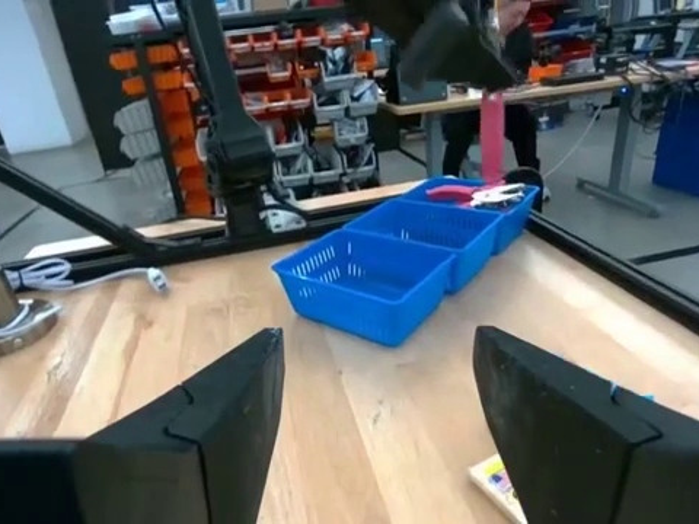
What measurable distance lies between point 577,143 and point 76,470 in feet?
15.168

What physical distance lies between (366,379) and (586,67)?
2892 mm

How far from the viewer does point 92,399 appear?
40.0cm

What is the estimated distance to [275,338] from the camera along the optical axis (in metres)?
0.097

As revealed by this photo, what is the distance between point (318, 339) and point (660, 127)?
10.995 feet

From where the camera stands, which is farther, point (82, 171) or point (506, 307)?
point (82, 171)

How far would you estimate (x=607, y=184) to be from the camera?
10.091 ft

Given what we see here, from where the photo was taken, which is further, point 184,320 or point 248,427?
point 184,320

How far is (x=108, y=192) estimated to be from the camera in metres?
3.749

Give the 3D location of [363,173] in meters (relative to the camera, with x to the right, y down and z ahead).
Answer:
(0.066, -0.442, 2.364)

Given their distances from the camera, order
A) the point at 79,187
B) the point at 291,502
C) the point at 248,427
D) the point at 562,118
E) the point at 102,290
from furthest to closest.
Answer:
the point at 562,118 > the point at 79,187 > the point at 102,290 > the point at 291,502 > the point at 248,427

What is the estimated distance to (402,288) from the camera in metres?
0.508

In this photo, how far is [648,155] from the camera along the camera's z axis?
11.416 ft

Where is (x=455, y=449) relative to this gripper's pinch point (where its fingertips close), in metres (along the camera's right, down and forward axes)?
(0.065, 0.108, 0.211)

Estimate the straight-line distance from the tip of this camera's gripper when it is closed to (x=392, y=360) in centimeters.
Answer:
31.4

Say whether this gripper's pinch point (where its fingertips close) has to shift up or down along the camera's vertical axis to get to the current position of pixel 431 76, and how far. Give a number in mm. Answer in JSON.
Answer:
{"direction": "up", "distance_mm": 152}

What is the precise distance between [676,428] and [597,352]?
1.237 feet

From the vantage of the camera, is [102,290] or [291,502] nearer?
[291,502]

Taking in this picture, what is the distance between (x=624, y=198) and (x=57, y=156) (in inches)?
207.56

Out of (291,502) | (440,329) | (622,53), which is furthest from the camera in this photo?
(622,53)

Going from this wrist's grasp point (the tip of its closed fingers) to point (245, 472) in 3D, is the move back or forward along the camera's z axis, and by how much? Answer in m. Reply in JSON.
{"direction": "back", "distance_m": 0.034}

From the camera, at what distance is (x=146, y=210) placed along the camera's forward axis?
328.1 centimetres

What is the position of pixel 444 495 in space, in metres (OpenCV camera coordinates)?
(0.058, 0.143, 0.288)

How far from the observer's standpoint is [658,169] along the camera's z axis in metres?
3.080

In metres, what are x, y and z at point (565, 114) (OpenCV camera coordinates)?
(2.145, -1.471, 4.718)

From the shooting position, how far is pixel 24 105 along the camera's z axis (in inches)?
182.95

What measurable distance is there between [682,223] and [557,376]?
3095 mm
